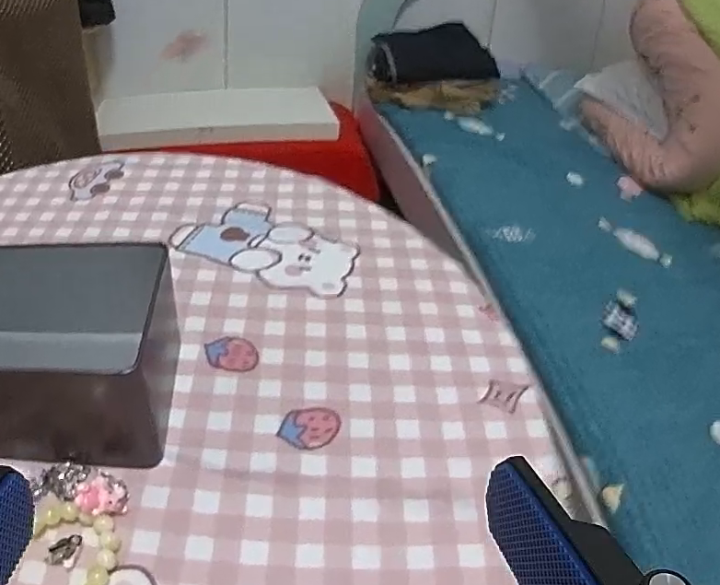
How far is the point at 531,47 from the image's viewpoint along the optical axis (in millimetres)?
1671

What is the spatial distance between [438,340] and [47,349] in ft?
0.78

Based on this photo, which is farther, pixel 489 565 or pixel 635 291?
pixel 635 291

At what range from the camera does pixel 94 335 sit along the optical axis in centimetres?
31.3

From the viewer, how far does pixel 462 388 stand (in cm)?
31.9

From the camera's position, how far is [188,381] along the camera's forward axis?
0.30m

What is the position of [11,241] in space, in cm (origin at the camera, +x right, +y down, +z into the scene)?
(-26.8, -4.3, 38.3)

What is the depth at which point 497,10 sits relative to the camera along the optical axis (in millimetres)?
1575

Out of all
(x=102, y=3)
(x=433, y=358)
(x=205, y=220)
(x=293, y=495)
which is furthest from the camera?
(x=102, y=3)

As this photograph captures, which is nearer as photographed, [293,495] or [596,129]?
[293,495]

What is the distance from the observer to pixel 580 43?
1684mm

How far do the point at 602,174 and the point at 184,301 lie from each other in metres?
1.21

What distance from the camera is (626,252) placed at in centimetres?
102.2

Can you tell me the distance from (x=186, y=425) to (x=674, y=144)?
1.30 metres

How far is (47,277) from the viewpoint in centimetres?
28.4

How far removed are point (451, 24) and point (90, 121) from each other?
39.41 inches

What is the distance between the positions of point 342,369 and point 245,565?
0.420 ft

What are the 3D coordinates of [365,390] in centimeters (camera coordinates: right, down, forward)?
(0.3, 5.3, 31.0)

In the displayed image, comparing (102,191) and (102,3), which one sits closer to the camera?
(102,191)

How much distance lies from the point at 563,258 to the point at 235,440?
2.732 feet

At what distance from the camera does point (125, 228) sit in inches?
16.04

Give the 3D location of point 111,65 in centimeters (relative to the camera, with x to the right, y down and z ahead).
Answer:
(-68.6, -66.6, 143.4)

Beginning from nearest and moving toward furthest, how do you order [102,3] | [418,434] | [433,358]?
1. [418,434]
2. [433,358]
3. [102,3]
